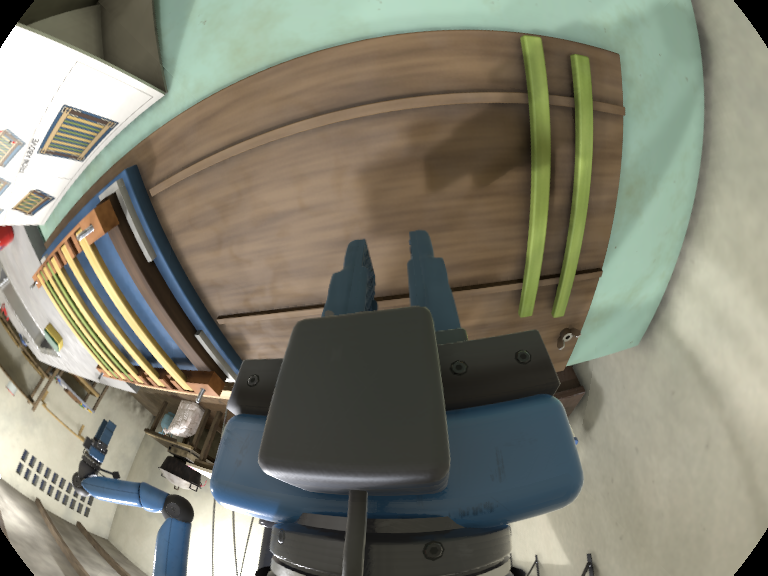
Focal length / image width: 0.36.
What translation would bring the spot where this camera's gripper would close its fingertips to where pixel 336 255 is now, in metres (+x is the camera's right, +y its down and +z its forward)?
(-0.044, -0.008, 0.068)

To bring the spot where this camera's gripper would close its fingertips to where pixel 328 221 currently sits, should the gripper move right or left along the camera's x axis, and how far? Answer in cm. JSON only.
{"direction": "left", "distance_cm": 4.8}

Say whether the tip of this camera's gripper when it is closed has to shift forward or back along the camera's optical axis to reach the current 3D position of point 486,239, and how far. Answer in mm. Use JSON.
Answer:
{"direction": "forward", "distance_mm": 54}

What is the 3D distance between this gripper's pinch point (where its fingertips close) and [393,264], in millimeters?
72

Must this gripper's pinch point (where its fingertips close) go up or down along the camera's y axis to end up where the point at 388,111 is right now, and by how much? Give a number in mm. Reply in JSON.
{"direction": "up", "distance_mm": 95}

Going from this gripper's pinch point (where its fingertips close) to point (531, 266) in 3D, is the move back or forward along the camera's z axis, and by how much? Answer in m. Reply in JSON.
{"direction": "forward", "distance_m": 0.050}

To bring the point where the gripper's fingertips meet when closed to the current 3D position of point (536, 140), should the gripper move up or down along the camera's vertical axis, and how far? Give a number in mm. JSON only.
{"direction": "up", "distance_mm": 82}

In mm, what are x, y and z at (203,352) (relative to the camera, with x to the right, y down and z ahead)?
(-215, 77, 269)

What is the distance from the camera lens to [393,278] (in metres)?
0.237

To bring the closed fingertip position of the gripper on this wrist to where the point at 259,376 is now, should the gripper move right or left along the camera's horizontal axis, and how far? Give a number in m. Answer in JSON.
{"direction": "left", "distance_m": 0.043}

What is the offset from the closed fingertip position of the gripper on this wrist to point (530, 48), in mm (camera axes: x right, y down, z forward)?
(90, -135, -49)

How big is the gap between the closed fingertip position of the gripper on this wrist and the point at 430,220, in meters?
0.065

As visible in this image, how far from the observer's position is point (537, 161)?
15.6 centimetres

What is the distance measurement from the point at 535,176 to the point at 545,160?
1.4cm

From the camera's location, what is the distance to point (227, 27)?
11.4cm

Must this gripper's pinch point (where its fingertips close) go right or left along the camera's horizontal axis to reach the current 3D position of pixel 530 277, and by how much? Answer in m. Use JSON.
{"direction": "right", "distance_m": 0.123}

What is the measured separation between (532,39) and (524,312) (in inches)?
9.02

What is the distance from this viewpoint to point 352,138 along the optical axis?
0.169m

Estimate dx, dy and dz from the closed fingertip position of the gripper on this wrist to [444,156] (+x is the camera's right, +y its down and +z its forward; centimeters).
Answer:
(3.8, -7.4, 1.7)
